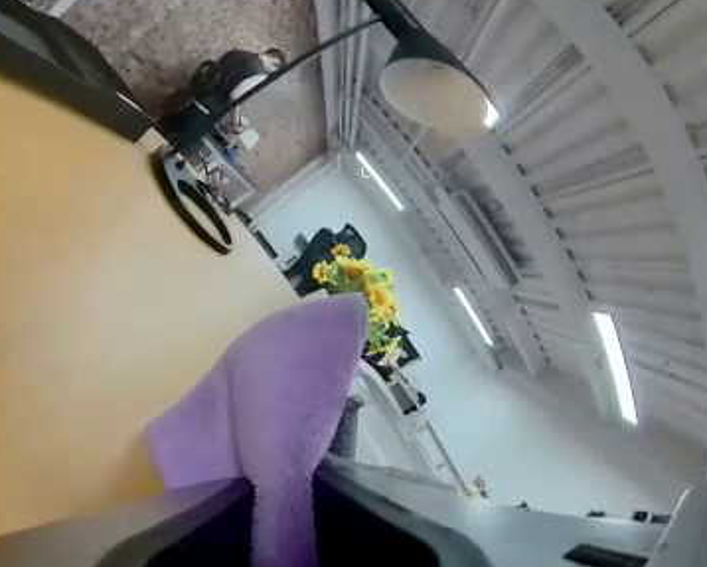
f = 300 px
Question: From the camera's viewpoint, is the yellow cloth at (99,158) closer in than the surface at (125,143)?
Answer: No yellow cloth in view.

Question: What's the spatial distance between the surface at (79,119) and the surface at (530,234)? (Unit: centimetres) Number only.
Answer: 340.6

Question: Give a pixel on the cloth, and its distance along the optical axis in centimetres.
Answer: (263,392), 9.6 centimeters

